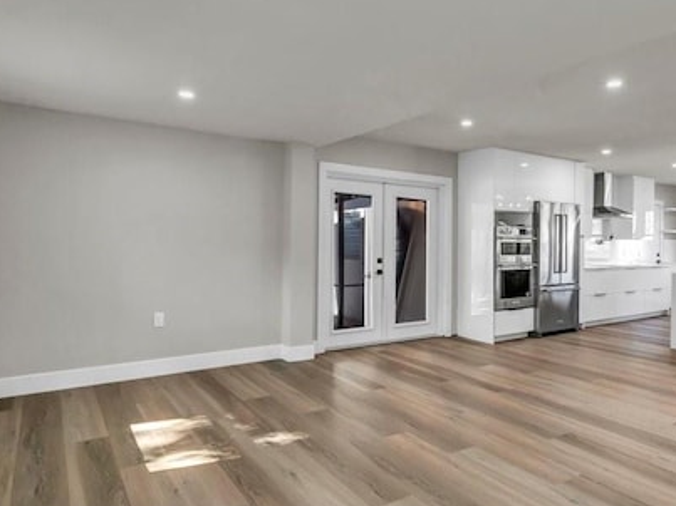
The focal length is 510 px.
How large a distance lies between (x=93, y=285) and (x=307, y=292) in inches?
75.4

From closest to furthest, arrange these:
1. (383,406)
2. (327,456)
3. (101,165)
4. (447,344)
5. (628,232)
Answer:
1. (327,456)
2. (383,406)
3. (101,165)
4. (447,344)
5. (628,232)

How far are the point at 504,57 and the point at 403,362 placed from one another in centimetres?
327

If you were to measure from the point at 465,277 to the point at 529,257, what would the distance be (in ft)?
2.99

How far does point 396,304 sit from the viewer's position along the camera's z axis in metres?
6.22

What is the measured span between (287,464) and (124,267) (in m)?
2.58

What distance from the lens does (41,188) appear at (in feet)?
14.2

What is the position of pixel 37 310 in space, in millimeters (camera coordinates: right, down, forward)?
(-2341, 449, 4339)

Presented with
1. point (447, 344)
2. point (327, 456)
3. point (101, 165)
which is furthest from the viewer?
point (447, 344)

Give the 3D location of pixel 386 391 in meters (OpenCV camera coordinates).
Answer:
(0.41, 1.13, 4.21)

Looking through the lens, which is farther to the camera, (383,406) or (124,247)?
(124,247)

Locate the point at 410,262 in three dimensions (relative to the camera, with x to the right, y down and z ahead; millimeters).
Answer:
(913, 109, 6288)

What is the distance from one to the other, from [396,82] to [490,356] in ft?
11.0

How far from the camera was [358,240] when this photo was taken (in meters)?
5.91

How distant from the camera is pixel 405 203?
20.4 ft

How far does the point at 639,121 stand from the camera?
179 inches

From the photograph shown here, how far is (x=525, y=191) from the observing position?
6352 mm

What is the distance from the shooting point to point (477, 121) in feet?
15.6

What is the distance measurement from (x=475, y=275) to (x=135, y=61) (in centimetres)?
448

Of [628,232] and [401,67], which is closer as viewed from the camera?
[401,67]

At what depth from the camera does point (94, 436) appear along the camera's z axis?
340 centimetres

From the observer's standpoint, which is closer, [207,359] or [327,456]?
[327,456]

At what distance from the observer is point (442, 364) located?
5.09m
